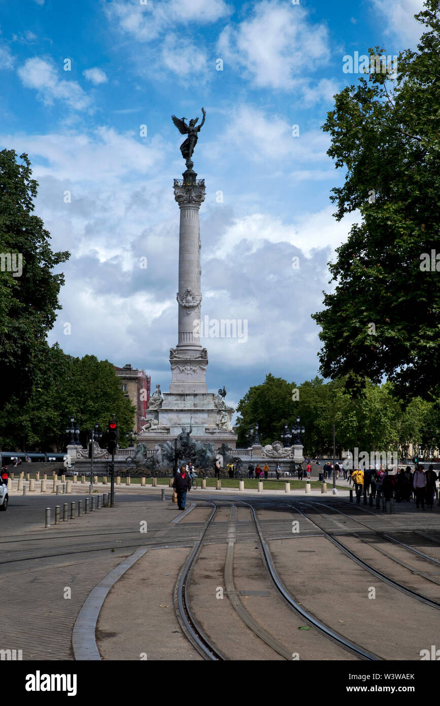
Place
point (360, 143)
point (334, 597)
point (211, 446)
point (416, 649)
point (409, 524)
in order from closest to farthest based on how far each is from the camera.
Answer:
point (416, 649) → point (334, 597) → point (409, 524) → point (360, 143) → point (211, 446)

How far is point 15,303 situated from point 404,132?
16574mm

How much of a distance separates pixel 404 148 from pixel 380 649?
23.4 meters

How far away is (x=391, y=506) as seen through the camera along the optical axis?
27.8 metres

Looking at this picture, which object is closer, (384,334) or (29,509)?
(384,334)

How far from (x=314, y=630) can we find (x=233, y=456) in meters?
54.3

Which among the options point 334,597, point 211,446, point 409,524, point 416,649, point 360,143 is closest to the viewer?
point 416,649

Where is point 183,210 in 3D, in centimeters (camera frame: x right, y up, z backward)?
(-365, 1426, -7050)

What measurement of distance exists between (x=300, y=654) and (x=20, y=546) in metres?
11.1

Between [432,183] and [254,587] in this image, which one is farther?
[432,183]

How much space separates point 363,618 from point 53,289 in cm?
2531

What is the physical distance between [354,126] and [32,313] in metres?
15.8

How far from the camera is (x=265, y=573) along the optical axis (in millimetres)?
13055

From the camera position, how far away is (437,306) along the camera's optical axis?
23281mm

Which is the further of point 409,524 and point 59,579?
point 409,524

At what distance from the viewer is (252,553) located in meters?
15.8

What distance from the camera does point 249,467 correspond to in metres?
60.2

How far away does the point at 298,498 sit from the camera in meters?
38.1

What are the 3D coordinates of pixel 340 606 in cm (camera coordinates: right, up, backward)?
(171, -361, -1007)

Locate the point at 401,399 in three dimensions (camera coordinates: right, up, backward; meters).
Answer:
(8.08, -2.06, -31.41)

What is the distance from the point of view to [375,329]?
82.7 ft

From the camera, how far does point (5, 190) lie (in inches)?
1237

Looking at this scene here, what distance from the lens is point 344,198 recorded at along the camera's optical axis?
31.9 meters
